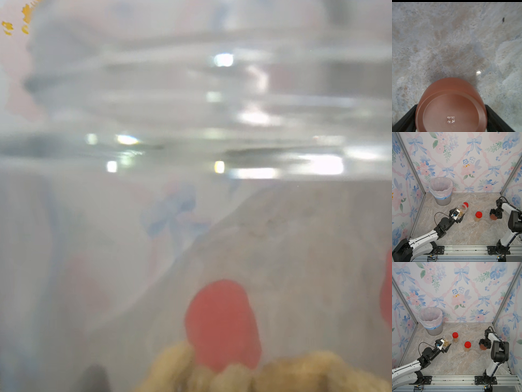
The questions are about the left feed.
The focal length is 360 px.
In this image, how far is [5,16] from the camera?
0.496 meters

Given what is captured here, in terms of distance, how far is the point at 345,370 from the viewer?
2.31 inches

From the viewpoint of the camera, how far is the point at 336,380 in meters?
0.057

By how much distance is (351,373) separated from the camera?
0.057 metres

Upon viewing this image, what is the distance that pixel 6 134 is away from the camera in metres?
0.518
